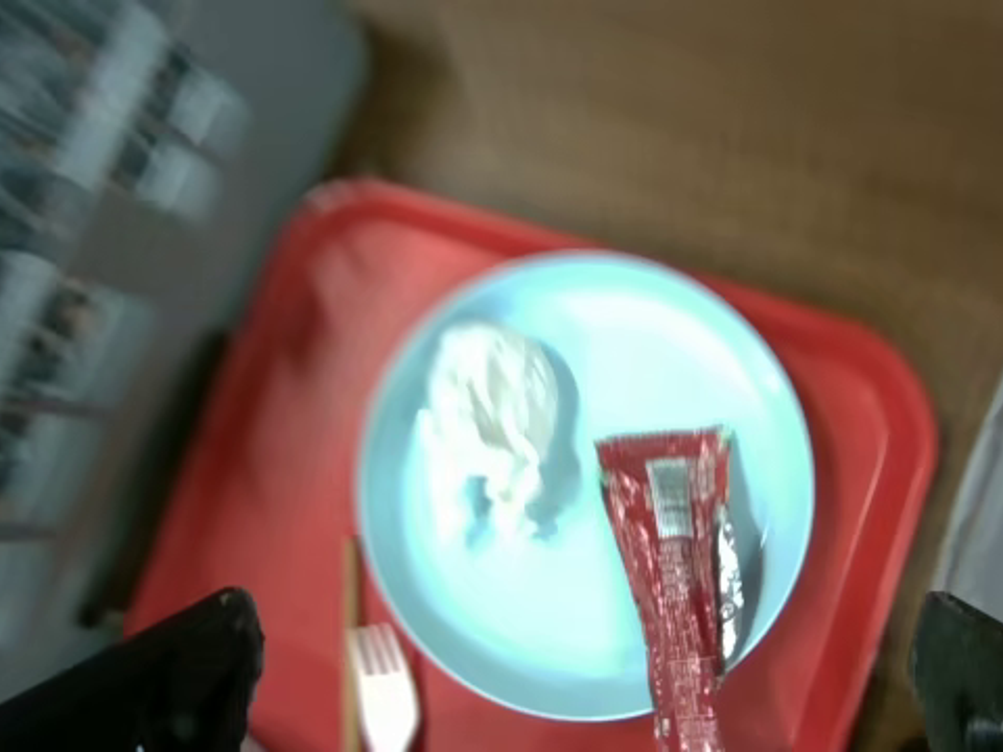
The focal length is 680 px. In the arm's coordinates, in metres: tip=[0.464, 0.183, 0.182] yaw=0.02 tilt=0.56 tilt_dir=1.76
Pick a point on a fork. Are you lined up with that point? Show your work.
Fork: at (385, 686)
Where the gripper would land: (633, 519)
Gap right in the image ≈ -0.106 m
Gap up in the image ≈ -0.074 m
Image right, in the arm's axes = (cos(yaw), sin(yaw)) = (cos(0.02), sin(0.02)) = (1.000, 0.020)
Image up, in the arm's axes = (-sin(yaw), cos(yaw)) = (-0.020, 1.000)
Move = gap right × image right + gap up × image up = -0.106 × (1.000, 0.020) + (-0.074) × (-0.020, 1.000) = (-0.105, -0.076) m
Target = tip + move = (0.464, 0.183) + (-0.105, -0.076) = (0.359, 0.107) m
Length of the move = √((-0.105)² + (-0.076)²) = 0.130 m
Lined up (within 0.02 m)? 0.130 ≥ 0.02, so no
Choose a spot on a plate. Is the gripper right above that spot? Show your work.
Plate: at (515, 608)
Where the gripper would land: (633, 519)
Gap right in the image ≈ -0.051 m
Gap up in the image ≈ -0.039 m
Image right, in the arm's axes = (cos(yaw), sin(yaw)) = (cos(0.02), sin(0.02)) = (1.000, 0.020)
Image up, in the arm's axes = (-sin(yaw), cos(yaw)) = (-0.020, 1.000)
Move = gap right × image right + gap up × image up = -0.051 × (1.000, 0.020) + (-0.039) × (-0.020, 1.000) = (-0.050, -0.040) m
Target = tip + move = (0.464, 0.183) + (-0.050, -0.040) = (0.414, 0.143) m
Length of the move = √((-0.050)² + (-0.040)²) = 0.064 m
Lined up (within 0.02 m)? 0.064 ≥ 0.02, so no
